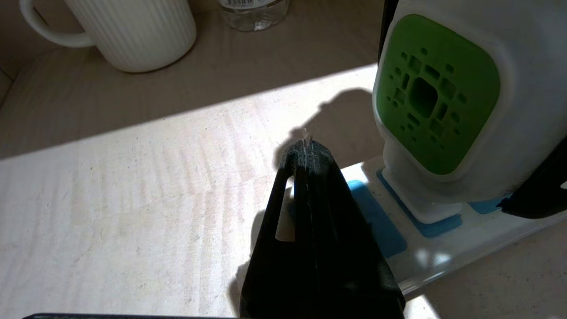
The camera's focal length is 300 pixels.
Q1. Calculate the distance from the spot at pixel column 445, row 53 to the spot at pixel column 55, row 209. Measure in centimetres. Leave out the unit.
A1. 23.8

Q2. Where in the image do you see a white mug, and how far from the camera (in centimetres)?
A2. column 129, row 29, 24.8cm

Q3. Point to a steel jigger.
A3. Not in view

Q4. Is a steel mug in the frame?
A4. No

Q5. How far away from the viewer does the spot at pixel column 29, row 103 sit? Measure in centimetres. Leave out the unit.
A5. 27.1

